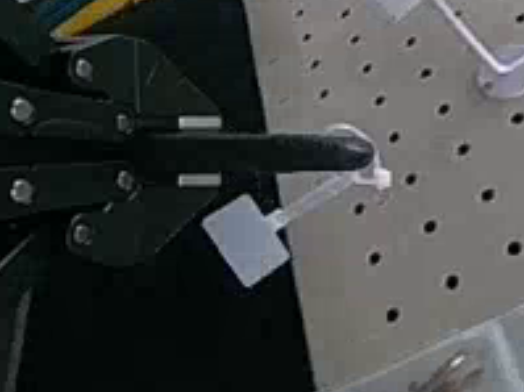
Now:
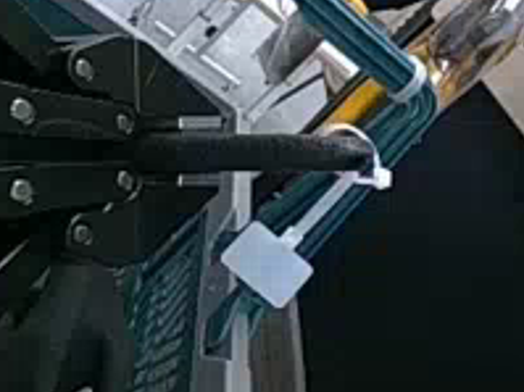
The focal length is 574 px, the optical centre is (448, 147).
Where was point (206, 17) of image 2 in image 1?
out of view
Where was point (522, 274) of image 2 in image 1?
hidden
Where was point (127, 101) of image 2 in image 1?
on the gripper
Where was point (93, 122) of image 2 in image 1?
on the gripper
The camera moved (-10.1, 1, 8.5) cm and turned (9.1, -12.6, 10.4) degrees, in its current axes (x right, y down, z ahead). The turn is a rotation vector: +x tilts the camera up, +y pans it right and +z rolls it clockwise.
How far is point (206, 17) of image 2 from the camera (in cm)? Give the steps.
Same point in image 1: out of view, so can't triangulate
Depth by eye ≈ 142.9 cm
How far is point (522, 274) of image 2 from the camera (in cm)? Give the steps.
Same point in image 1: hidden, so can't triangulate
Depth by eye ≈ 34.5 cm
